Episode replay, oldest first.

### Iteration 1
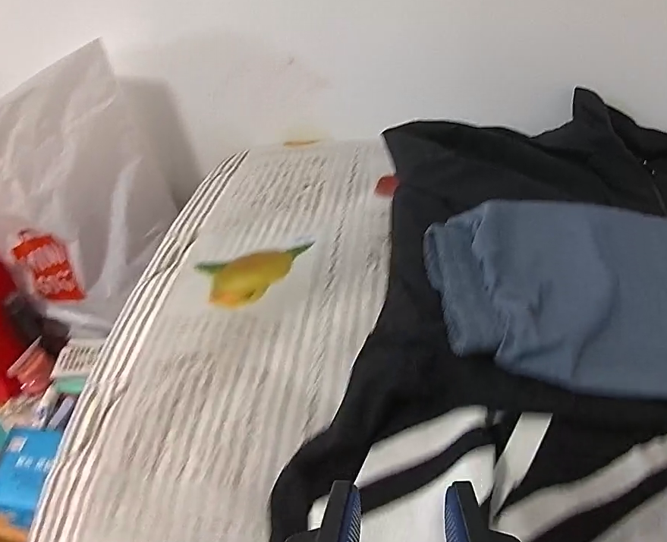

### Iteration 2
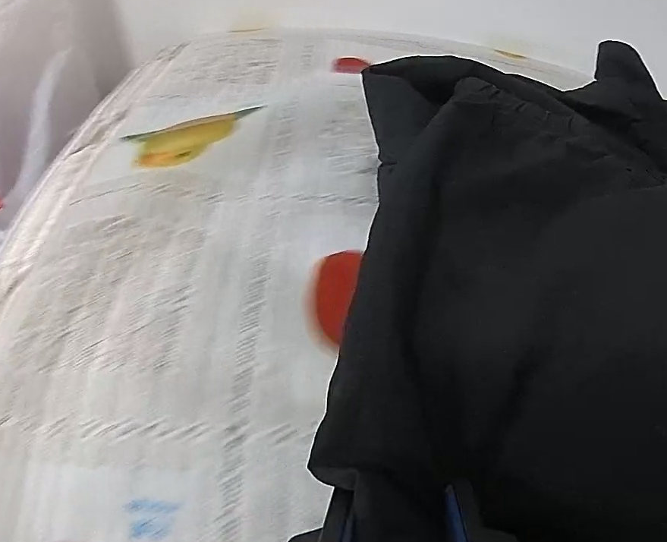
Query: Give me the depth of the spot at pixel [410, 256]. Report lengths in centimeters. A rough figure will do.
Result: ~13 cm.
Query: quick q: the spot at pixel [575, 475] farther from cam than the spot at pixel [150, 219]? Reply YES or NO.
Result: NO.
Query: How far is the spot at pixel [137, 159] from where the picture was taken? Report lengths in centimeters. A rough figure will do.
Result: ~24 cm.
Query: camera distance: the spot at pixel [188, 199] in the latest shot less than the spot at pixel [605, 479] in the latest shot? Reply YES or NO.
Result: NO.
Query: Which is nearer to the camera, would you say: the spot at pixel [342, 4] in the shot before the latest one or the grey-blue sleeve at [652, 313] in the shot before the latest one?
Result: The grey-blue sleeve at [652, 313] in the shot before the latest one.
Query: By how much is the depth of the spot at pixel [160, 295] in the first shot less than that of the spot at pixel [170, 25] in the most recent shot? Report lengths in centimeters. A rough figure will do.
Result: 9 cm.
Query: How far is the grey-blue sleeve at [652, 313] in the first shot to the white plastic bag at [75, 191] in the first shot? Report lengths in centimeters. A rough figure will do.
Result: ~49 cm.
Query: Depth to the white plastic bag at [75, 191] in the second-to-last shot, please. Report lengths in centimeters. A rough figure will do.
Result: ~42 cm.
